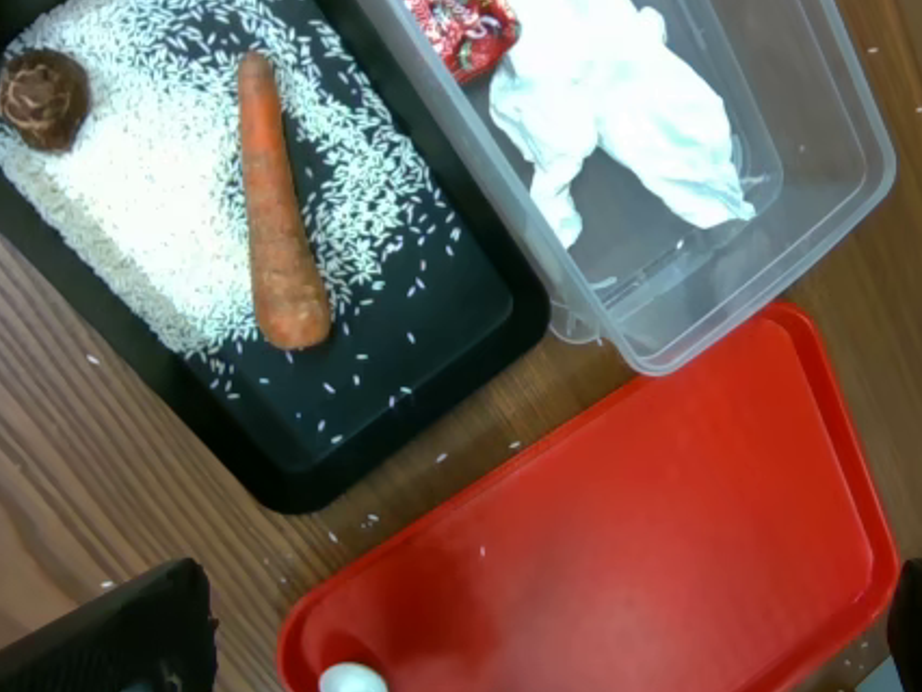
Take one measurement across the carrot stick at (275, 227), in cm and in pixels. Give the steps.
Real span: about 14.1 cm
Endpoints: (242, 61), (299, 347)
Apparent span = sqrt((299 - 242)^2 + (347 - 61)^2) = 292 px
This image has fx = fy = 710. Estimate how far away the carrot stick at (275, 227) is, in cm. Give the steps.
Distance from the camera = focal length * real span / apparent span = 710 * 14.1 / 292 = 34.3 cm
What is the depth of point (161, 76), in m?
0.335
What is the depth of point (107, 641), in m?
0.074
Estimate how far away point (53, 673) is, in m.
0.067
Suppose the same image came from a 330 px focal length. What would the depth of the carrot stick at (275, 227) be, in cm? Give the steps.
Distance from the camera = focal length * real span / apparent span = 330 * 14.1 / 292 = 15.9 cm
